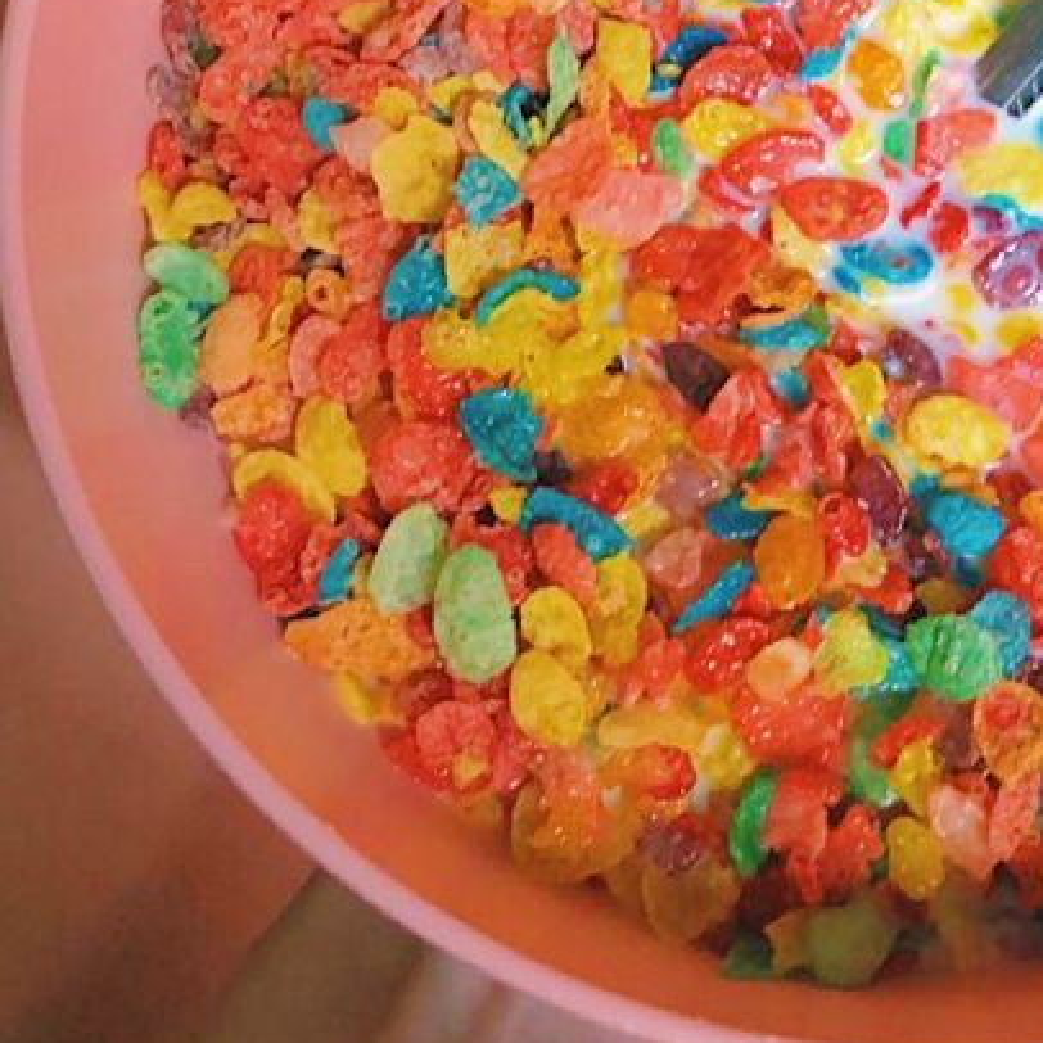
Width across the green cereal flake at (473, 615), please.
~0.3 inches
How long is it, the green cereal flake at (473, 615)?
~0.5 inches
